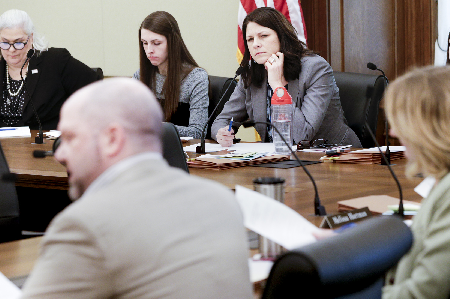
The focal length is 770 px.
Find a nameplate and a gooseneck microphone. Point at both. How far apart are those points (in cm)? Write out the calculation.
Nameplate: pixel (345, 218), depth ≈ 209.4 cm
Gooseneck microphone: pixel (386, 123), depth ≈ 269.8 cm
Difference across the image ≈ 36.6 cm
Depth difference = 269.8 - 209.4 = 60.4 cm
Straight-line distance = √(difference across the image² + depth difference²) = √(36.6² + 60.4²) = 70.6 cm
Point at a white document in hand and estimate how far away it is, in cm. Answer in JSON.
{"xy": [274, 220], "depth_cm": 184.5}
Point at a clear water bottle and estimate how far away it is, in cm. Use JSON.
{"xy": [282, 120], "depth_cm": 331.0}
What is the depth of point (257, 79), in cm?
387.8
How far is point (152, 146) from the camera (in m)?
1.586
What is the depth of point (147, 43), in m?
4.297
